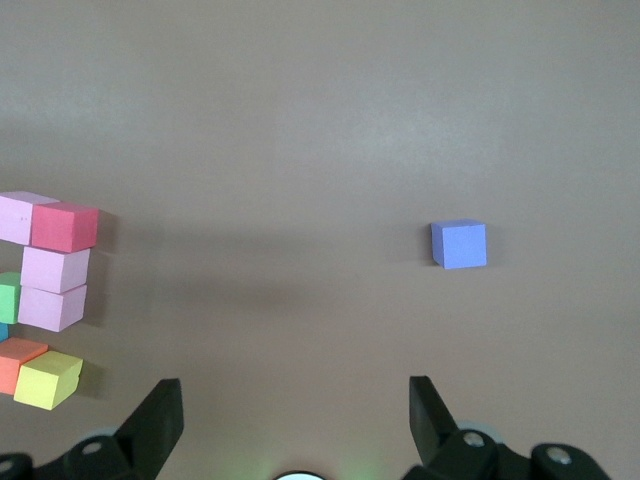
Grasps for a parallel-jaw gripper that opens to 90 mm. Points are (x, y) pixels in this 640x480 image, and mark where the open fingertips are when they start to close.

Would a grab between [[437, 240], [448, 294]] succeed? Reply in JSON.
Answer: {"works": false, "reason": "finger_hits_object"}

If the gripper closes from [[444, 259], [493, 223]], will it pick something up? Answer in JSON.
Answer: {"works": false, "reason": "finger_hits_object"}

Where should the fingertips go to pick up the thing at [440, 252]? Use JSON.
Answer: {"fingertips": [[452, 215], [462, 270]]}

